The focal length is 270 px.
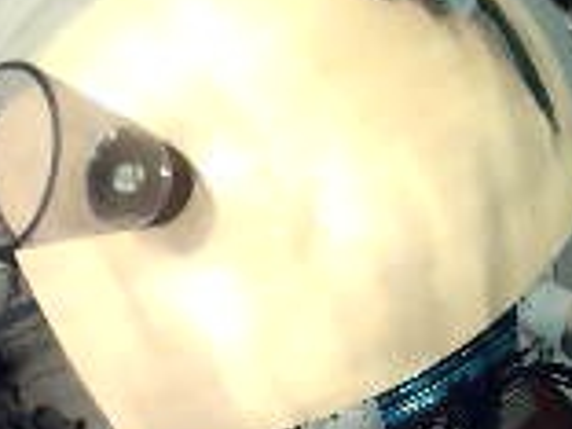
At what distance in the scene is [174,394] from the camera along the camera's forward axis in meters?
0.354

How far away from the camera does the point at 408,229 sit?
0.378m

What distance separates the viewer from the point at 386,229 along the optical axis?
1.230 feet

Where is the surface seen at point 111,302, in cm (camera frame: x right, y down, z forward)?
(-25.5, 13.4, 34.2)

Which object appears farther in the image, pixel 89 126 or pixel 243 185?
pixel 243 185

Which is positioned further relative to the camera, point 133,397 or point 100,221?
point 133,397

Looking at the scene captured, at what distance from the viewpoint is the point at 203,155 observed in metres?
0.352

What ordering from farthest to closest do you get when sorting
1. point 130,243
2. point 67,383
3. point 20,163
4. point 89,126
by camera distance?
point 67,383
point 130,243
point 20,163
point 89,126

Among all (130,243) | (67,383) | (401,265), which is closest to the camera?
(130,243)

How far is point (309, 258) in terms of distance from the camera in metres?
0.367

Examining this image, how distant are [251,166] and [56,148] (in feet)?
0.887

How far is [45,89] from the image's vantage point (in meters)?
0.093

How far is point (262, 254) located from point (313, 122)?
0.593 feet

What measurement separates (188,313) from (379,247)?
0.272m

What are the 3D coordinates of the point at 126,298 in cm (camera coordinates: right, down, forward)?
(-22.8, 12.6, 34.4)

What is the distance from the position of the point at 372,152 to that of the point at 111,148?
31.3 cm

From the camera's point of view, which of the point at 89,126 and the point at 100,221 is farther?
the point at 100,221

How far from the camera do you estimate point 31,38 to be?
93.3 cm

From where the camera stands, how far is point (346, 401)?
0.379m

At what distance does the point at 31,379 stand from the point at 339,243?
190.2 centimetres

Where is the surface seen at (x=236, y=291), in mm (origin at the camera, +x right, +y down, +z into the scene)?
(-62, 103, 359)

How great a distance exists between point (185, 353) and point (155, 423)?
16.6cm

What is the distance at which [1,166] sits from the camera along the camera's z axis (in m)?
0.134
